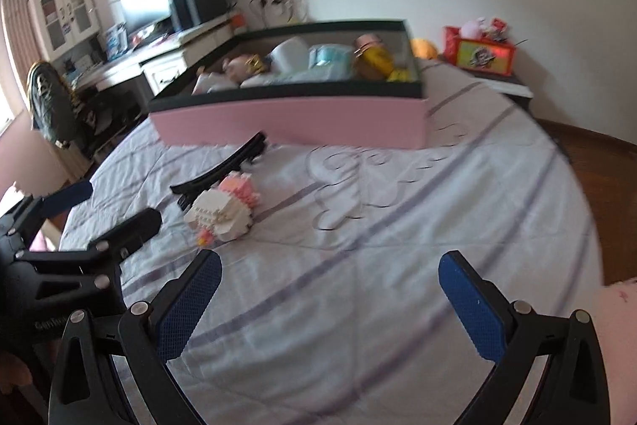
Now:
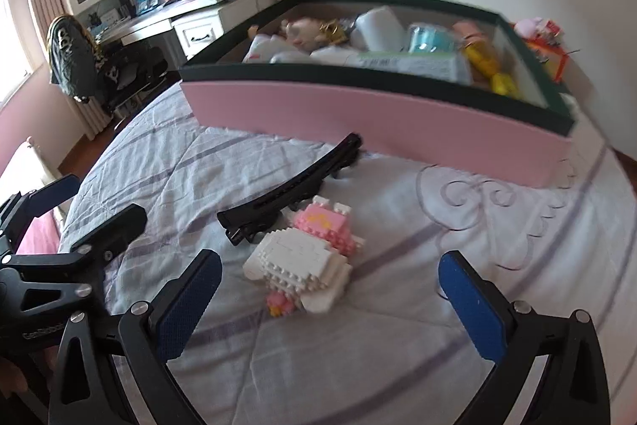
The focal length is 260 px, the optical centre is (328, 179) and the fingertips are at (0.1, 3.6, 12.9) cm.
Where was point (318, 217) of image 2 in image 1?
[230, 182]
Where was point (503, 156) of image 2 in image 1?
[372, 127]
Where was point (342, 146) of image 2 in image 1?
[252, 140]
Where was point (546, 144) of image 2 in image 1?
[409, 109]
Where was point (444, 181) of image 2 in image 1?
[329, 154]
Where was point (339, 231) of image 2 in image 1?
[242, 188]
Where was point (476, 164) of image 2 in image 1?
[359, 139]
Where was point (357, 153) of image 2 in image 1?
[264, 145]
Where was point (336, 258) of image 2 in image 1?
[235, 201]
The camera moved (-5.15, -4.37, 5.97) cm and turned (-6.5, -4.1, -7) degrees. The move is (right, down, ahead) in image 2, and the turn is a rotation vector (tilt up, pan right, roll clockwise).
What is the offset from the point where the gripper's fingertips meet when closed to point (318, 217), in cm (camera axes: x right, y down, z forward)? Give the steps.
Same point in image 1: (230, 182)
Lens distortion: small
With the camera's turn undone = (230, 182) rotated by (6.5, 4.1, 7) degrees = (252, 142)
Parallax in y = 142 - 217 = -75 px
Pixels from centre = 142 - 179 = -37 px
Depth = (focal length * move down - pixels from centre * move ahead) / parallax = (260 * (-4.37) - (-37) * 5.97) / (-75) = (-1136.2 - (-220.89)) / (-75) = -915.31 / (-75) = 12.2 cm
Right of the camera = (x - centre x) * depth / focal length = (318 - 328) * 12.2 / 260 = -0.5 cm
Down from the camera = (y - centre y) * depth / focal length = (217 - 179) * 12.2 / 260 = 1.8 cm
Offset = (right, down, depth) - fingertips = (-0.5, 1.8, 12.2) - (0.1, 3.6, 12.9) = (-0.6, -1.8, -0.7) cm
Between the fingers? no
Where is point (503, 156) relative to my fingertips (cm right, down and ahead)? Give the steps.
Same point in image 1: (372, 127)
Lens distortion: too large to triangulate
Depth by eye: about 13.1 cm
Right of the camera: about 10.6 cm
Down from the camera: about -1.4 cm
Offset = (right, down, depth) - fingertips = (10.6, -1.4, 13.1) - (0.1, 3.6, 12.9) = (10.5, -5.0, 0.2) cm
Between the fingers? no
